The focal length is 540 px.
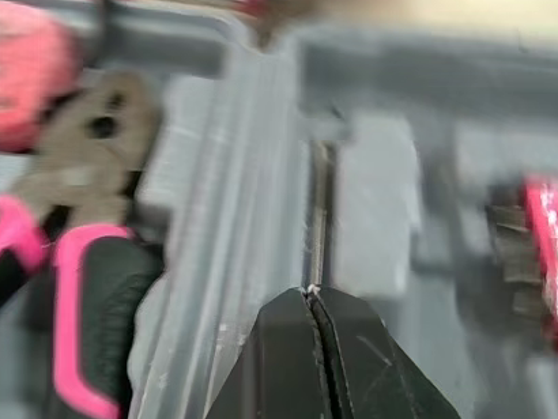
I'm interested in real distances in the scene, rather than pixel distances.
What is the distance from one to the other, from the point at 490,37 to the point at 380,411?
14.5cm

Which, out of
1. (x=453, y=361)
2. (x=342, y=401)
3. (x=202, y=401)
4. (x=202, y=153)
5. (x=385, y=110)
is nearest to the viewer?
(x=342, y=401)

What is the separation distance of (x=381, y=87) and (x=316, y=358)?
0.382 feet

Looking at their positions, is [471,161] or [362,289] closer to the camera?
[362,289]

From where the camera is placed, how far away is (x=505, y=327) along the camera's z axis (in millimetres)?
112

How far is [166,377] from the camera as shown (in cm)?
9.0

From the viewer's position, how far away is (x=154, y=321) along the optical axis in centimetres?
10.0

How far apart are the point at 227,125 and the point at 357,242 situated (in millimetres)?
47

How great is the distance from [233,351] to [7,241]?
53 mm

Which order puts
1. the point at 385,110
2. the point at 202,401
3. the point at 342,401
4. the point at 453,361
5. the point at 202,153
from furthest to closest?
the point at 385,110, the point at 202,153, the point at 453,361, the point at 202,401, the point at 342,401

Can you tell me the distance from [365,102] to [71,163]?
8.7cm

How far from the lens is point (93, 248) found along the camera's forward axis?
0.11 meters

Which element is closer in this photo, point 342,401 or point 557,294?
point 342,401

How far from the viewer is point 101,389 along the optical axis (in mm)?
91

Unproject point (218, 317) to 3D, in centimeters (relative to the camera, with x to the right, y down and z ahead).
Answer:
(-1.1, 2.0, 10.0)

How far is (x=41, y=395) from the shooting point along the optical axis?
96 millimetres

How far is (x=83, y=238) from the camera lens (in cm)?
11.0

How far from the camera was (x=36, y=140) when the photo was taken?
0.14 metres

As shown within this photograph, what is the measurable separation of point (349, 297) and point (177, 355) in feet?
0.10

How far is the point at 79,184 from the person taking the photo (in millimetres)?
123

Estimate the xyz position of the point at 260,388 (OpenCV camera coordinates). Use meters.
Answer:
(-0.002, 0.023, 0.067)

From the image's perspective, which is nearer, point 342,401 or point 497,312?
point 342,401

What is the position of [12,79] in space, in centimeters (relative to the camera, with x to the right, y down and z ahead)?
(-7.4, -3.6, 15.0)
